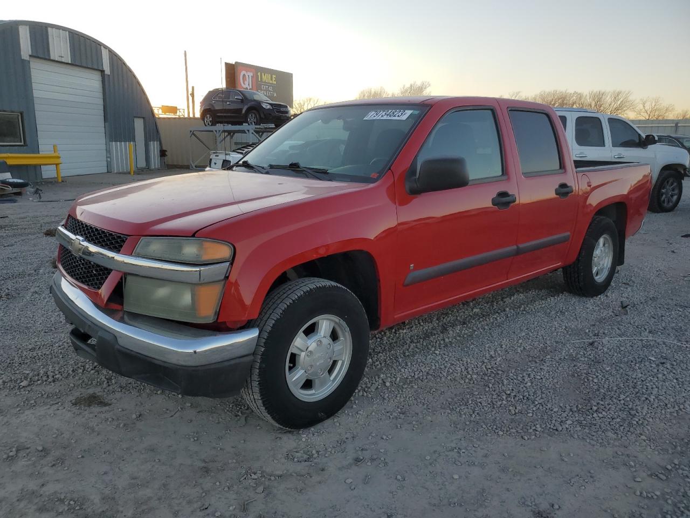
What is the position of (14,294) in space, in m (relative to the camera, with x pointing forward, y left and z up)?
(4.88, 3.04, -0.32)

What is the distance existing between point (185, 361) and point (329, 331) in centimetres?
83

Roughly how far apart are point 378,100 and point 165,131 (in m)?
24.0

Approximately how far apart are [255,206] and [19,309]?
302 centimetres

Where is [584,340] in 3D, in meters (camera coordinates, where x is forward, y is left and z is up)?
(4.13, -1.86, -0.64)

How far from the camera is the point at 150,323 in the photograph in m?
2.49

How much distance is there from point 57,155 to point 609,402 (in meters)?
16.3

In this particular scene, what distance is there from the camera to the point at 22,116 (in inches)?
619

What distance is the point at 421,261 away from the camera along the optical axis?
3.30 m

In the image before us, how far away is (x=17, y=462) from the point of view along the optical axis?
2523 mm

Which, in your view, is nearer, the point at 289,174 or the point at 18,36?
the point at 289,174

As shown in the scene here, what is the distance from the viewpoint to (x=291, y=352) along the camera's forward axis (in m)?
2.74

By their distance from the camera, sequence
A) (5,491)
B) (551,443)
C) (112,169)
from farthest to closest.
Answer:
(112,169), (551,443), (5,491)

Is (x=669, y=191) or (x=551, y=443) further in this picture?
(x=669, y=191)

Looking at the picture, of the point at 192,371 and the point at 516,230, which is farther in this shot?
the point at 516,230

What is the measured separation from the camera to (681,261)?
6816 millimetres

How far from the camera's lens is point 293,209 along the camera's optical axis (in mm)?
2689

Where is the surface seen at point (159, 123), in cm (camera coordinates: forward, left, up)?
(2578, 902, 656)

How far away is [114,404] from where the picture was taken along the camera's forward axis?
10.0 feet

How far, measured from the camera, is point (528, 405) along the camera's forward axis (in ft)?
10.3

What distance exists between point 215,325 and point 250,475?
0.72 meters

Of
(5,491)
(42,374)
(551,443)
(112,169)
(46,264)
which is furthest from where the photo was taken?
(112,169)

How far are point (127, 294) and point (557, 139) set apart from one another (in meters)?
3.68
